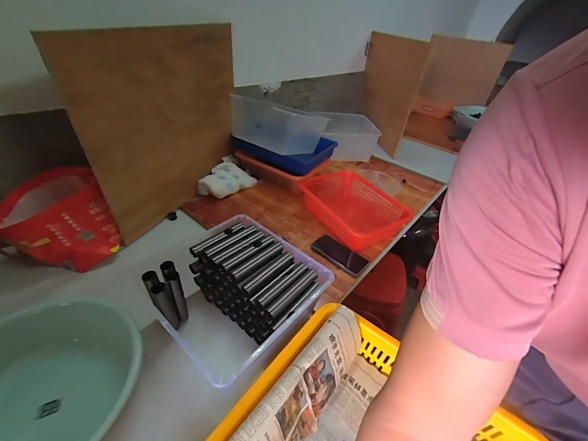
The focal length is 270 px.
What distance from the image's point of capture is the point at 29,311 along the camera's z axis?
48.3cm

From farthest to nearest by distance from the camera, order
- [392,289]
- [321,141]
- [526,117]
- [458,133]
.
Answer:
[458,133] → [321,141] → [392,289] → [526,117]

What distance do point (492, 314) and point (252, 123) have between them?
98.9 cm

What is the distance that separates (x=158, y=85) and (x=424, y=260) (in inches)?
52.31

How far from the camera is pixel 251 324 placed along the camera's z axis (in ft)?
1.872

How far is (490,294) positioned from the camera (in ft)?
0.624

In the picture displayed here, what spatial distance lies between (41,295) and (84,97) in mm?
469

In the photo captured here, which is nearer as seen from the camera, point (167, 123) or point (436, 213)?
point (167, 123)

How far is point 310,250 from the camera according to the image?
80.5 cm

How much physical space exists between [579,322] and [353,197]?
0.850m

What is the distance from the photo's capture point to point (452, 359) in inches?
8.09

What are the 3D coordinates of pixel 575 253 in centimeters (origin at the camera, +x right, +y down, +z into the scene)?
(17.1, 2.0, 16.5)

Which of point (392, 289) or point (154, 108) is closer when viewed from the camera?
point (154, 108)

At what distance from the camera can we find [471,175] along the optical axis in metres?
0.196

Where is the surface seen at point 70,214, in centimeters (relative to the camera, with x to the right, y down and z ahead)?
(-54.0, -1.5, 65.3)

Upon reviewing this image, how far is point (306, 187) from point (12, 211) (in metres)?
0.786

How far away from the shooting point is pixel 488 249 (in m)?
0.190

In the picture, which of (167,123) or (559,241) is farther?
(167,123)

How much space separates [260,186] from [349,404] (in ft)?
2.508

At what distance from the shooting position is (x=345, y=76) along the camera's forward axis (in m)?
1.502

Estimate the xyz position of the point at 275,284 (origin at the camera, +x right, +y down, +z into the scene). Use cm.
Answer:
(-3.8, 13.2, 56.3)

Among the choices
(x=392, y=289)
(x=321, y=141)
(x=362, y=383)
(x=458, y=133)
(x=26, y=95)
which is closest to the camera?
(x=362, y=383)

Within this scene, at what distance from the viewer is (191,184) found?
0.945 m
